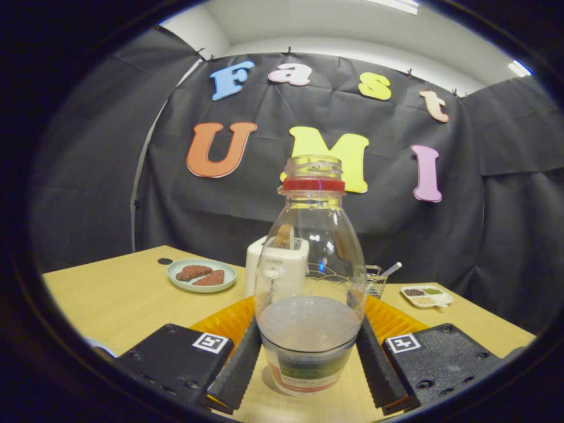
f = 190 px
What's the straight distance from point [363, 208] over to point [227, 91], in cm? 95.7 cm
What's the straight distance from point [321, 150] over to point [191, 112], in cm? 73.1 cm
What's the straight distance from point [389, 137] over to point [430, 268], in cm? 69.9 cm
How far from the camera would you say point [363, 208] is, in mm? 668 mm
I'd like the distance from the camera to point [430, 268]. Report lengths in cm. 62.8 cm
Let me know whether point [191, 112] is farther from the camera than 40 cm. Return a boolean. true
